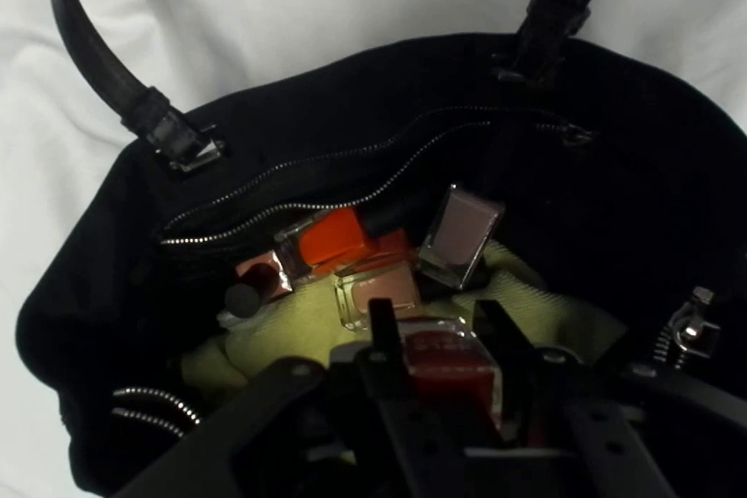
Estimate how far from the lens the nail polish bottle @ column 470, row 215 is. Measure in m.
0.235 m
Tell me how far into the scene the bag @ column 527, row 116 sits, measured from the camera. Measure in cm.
21.9 cm
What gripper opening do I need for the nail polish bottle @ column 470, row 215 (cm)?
2.5 cm
